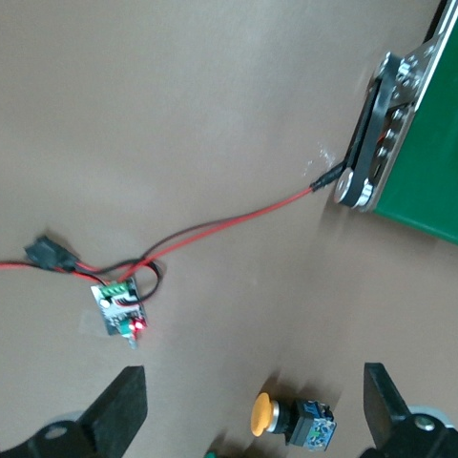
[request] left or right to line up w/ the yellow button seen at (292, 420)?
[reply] right
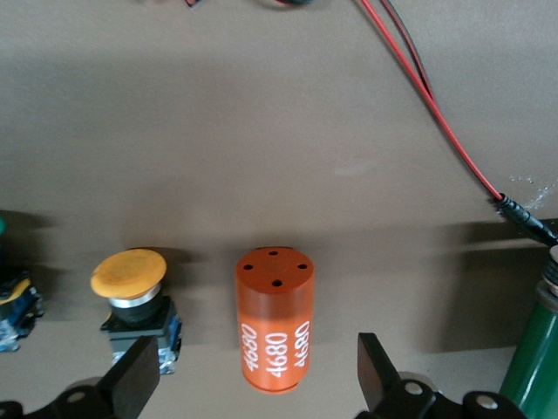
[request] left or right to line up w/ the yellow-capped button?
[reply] left
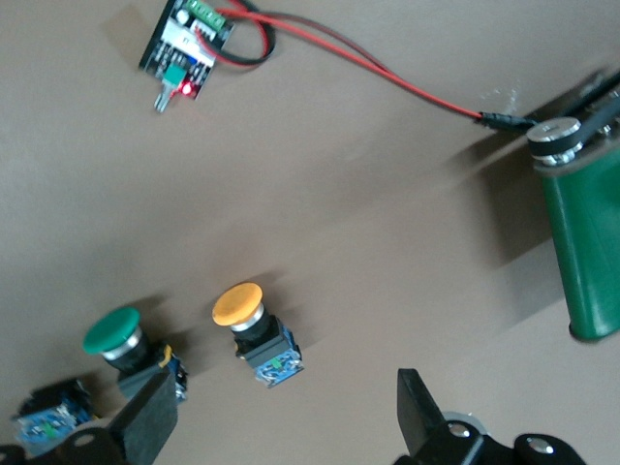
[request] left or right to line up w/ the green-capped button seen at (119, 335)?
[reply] left
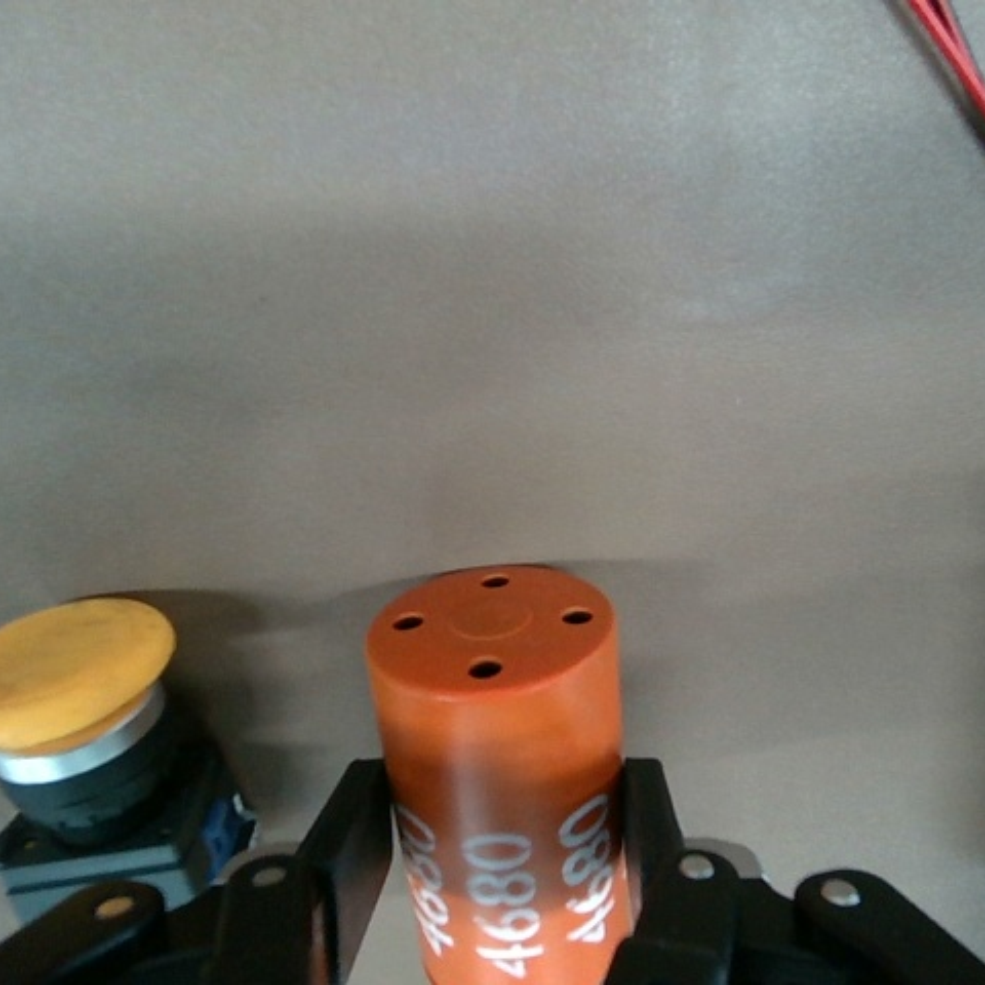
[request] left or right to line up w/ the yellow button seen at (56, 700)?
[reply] left
